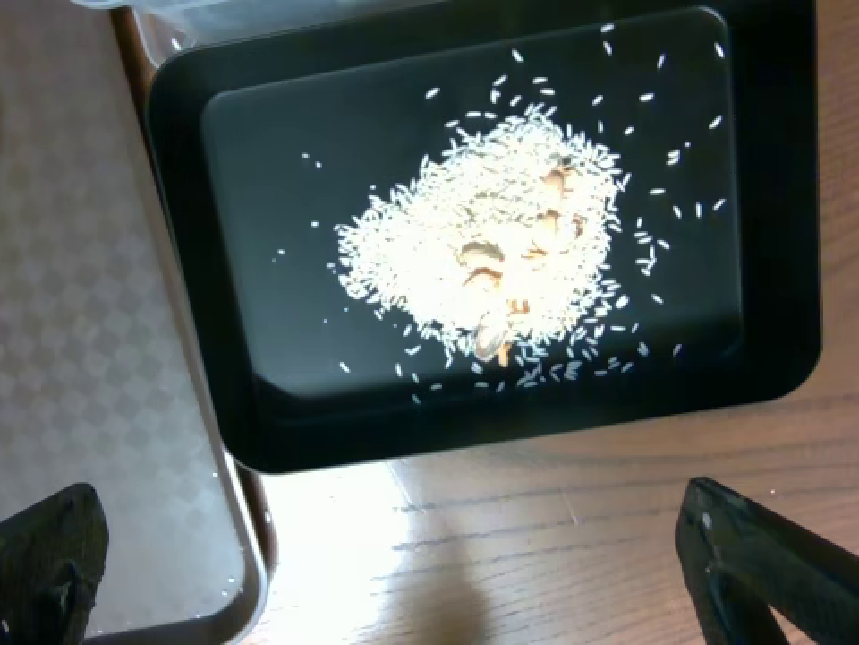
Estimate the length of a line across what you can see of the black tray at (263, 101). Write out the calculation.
Physical size ≈ 28.1 cm
Edge pixels: (182, 265), (814, 170)
Size in pixels = √((814 − 182)² + (265 − 170)²) = 639 px
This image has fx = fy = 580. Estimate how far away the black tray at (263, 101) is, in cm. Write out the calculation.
Distance = focal length × physical size / size in pixels = 580 × 28.1 / 639 = 25.5 cm
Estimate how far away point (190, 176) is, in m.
0.270
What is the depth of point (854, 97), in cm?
27.3
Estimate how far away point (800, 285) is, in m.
0.261
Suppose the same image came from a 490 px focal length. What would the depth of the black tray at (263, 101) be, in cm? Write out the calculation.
Distance = focal length × physical size / size in pixels = 490 × 28.1 / 639 = 21.5 cm
